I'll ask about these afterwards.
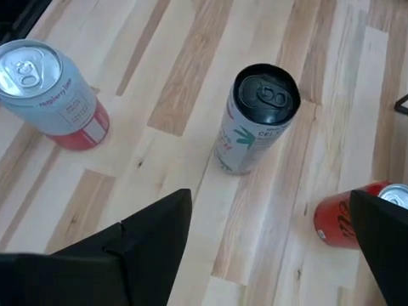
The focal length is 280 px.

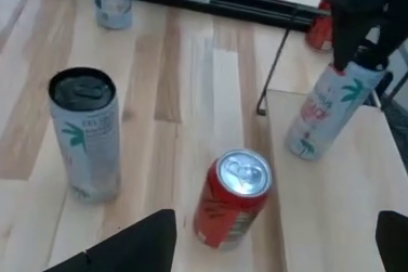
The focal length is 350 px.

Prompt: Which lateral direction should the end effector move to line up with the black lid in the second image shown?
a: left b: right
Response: a

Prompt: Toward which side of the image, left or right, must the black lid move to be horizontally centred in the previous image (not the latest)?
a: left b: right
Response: a

